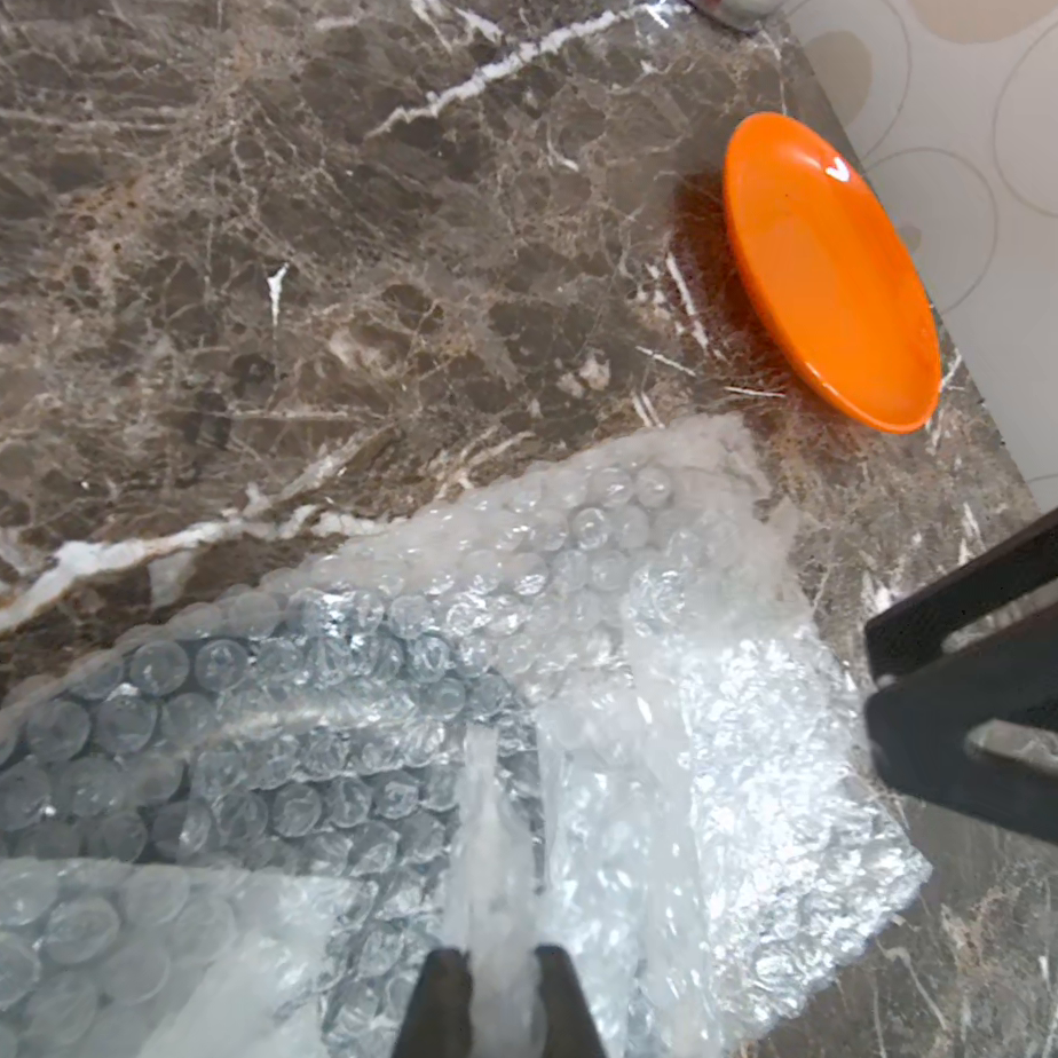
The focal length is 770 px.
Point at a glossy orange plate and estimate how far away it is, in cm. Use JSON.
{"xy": [829, 271], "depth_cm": 36.5}
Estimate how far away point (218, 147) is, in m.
0.201
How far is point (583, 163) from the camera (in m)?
0.294
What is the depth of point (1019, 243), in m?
0.479
